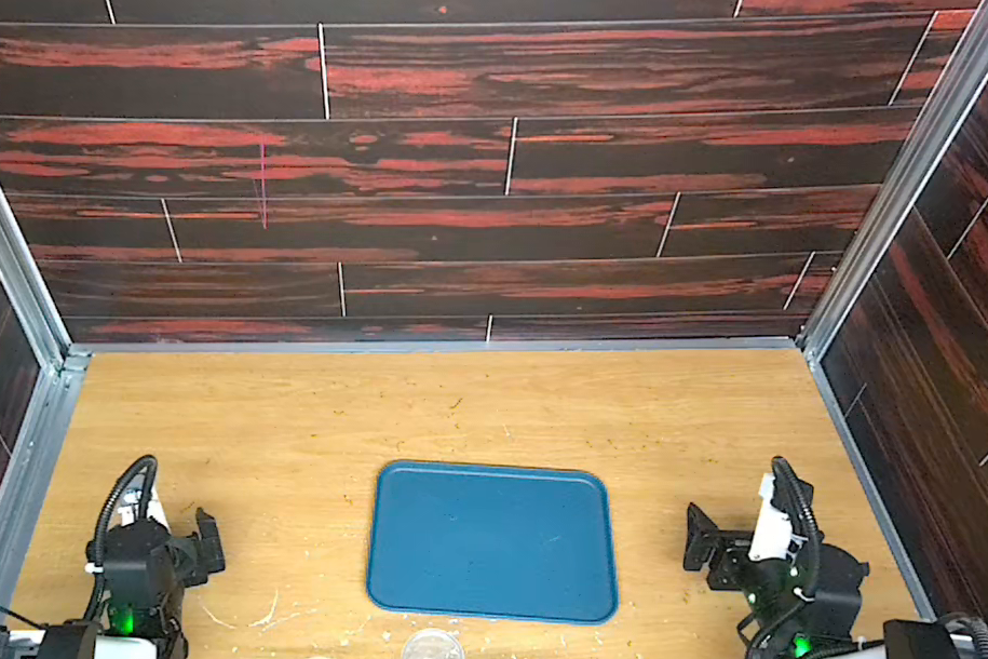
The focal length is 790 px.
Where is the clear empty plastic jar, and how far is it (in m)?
(433, 658), 0.866 m
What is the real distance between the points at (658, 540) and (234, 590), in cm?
53.7
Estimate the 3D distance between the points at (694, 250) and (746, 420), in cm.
25.5
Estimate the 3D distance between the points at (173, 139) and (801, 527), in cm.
85.4
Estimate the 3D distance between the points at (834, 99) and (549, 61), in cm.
35.4
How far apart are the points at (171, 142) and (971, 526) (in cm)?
105.6
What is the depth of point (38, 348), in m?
1.22
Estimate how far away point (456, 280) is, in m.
1.15
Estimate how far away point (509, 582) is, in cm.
96.2
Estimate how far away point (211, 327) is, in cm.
121.7
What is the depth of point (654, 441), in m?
1.11
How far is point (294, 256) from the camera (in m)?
1.12
